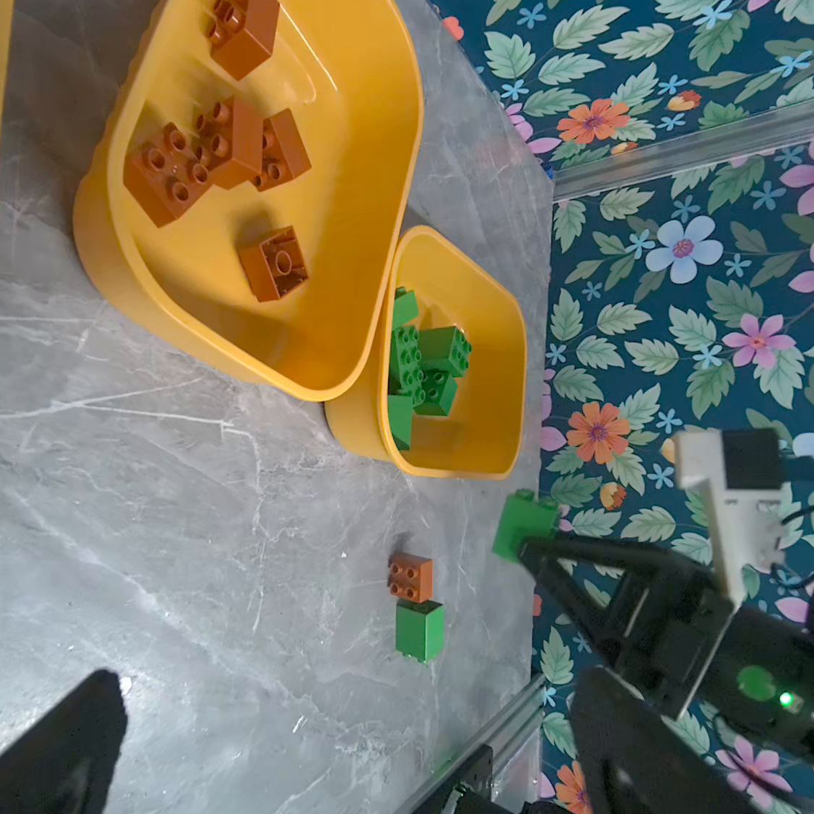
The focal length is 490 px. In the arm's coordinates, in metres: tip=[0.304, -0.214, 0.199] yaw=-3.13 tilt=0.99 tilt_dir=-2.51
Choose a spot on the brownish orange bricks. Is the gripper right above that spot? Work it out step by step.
Brownish orange bricks: pixel (214, 144)
Going straight down, the gripper lands at: (10, 560)
Offset right in the picture ≈ 0.073 m
Offset up in the picture ≈ 0.191 m
Picture right, in the arm's axes = (cos(yaw), sin(yaw)) = (cos(-3.13), sin(-3.13)) = (-1.000, -0.012)
Picture up, in the arm's axes = (-sin(yaw), cos(yaw)) = (0.012, -1.000)
Move = offset right × picture right + offset up × picture up = 0.073 × (-1.000, -0.012) + 0.191 × (0.012, -1.000) = (-0.071, -0.192) m
Goal = tip + move = (0.304, -0.214) + (-0.071, -0.192) = (0.233, -0.406) m
Length of the move = √((-0.071)² + (-0.192)²) = 0.205 m
Lined up (within 0.02 m)? 0.205 ≥ 0.02, so no
